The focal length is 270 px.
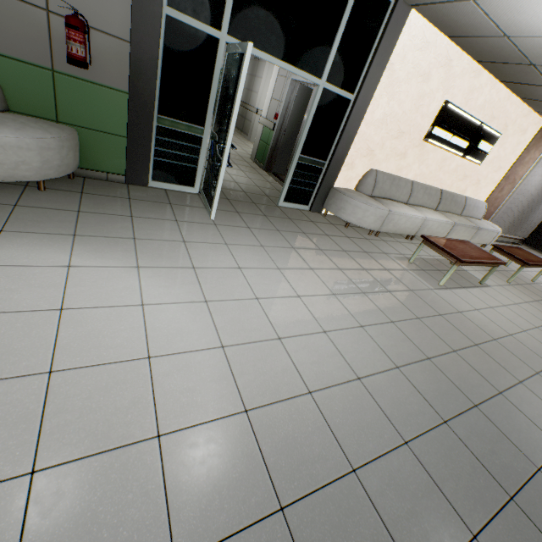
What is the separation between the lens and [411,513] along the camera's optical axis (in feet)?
4.87

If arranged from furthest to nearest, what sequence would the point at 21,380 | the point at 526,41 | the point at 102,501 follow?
the point at 526,41, the point at 21,380, the point at 102,501

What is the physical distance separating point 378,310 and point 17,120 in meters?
4.27

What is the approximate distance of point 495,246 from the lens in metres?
5.91

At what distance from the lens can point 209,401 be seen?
1642 mm

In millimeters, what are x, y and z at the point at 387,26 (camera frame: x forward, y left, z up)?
(3982, -1711, 3590)

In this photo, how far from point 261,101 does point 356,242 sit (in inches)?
309

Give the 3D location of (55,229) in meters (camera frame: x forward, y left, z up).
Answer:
(2.52, 2.00, 0.39)

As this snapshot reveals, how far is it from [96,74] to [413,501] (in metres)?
4.75

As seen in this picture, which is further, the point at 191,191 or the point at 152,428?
the point at 191,191

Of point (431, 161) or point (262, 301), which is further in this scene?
point (431, 161)

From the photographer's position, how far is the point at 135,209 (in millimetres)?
3295

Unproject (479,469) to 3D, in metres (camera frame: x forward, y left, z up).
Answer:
(1.84, -1.42, -1.35)

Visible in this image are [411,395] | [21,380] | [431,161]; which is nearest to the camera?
[21,380]

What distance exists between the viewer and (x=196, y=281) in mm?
2535

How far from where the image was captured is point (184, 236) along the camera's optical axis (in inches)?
123

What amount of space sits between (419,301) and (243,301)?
8.43ft

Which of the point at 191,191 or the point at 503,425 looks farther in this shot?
the point at 191,191

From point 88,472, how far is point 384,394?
1.93m

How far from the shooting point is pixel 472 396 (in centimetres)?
243

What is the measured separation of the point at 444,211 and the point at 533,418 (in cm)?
573

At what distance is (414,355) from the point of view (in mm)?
2662

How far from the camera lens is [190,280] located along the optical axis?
8.26 feet
